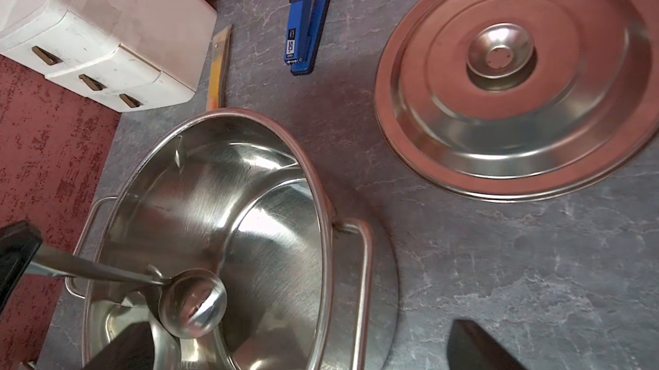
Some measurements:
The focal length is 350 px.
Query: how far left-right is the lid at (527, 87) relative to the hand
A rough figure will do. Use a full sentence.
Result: Laterally, the lid at (527, 87) lies away from the gripper tips by 21 centimeters right.
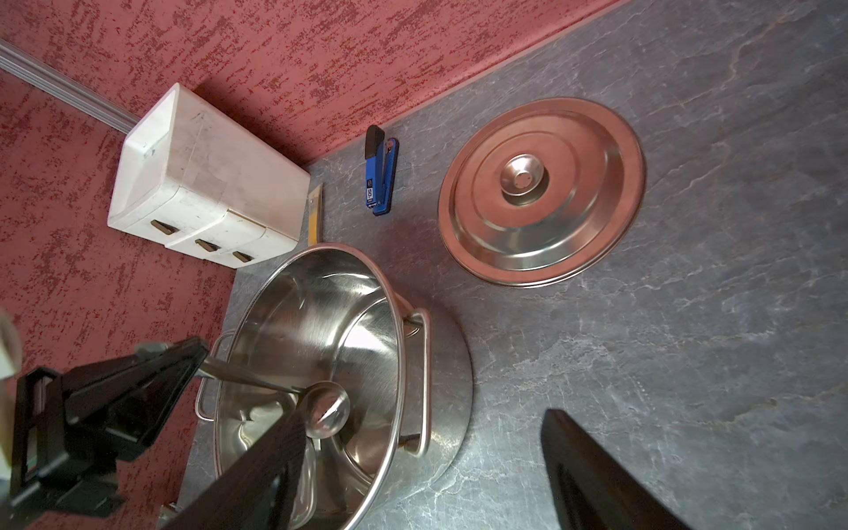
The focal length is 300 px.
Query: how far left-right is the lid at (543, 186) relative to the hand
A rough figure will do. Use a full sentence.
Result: Laterally, the lid at (543, 186) lies away from the gripper tips by 15 centimeters right.
